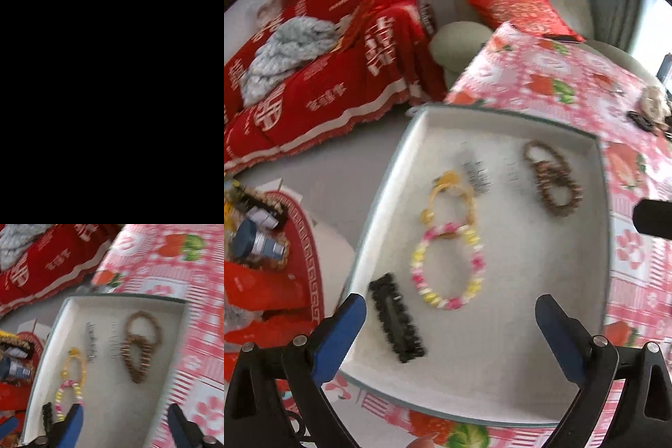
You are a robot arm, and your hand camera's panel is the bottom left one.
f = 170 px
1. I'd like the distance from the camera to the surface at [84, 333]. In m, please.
~0.278m
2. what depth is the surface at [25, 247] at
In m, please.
~1.142m
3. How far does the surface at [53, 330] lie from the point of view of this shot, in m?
~0.280m
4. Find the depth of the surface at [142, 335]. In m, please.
~0.219m
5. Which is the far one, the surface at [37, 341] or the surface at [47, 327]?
the surface at [47, 327]
